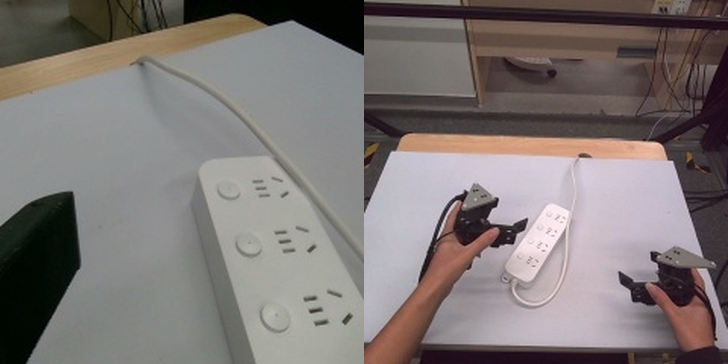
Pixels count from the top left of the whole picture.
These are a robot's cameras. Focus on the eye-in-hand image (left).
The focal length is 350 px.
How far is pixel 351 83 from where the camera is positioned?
404 millimetres

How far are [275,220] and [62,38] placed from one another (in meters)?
1.70

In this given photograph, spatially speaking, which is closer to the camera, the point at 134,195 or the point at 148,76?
the point at 134,195

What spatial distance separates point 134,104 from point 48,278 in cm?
26.9

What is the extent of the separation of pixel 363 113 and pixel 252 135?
135 mm

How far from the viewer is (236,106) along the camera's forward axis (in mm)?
279

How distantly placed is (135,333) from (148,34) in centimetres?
40.2

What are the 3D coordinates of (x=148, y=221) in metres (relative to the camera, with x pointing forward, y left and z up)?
(0.240, 0.023, -0.027)

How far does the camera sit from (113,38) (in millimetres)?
1539

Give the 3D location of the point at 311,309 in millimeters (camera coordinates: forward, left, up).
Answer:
(173, -64, -64)

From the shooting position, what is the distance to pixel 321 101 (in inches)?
14.53

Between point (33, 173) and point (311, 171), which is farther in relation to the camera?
point (311, 171)

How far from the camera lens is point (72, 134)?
29.7cm

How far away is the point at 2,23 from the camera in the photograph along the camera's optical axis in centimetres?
169.9

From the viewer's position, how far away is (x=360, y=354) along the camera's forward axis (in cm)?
15.9

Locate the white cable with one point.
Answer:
(309,190)

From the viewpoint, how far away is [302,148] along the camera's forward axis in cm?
31.1

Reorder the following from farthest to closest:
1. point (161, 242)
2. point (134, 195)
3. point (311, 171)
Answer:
point (311, 171) → point (134, 195) → point (161, 242)

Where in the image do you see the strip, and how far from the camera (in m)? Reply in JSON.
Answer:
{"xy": [281, 269], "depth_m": 0.188}
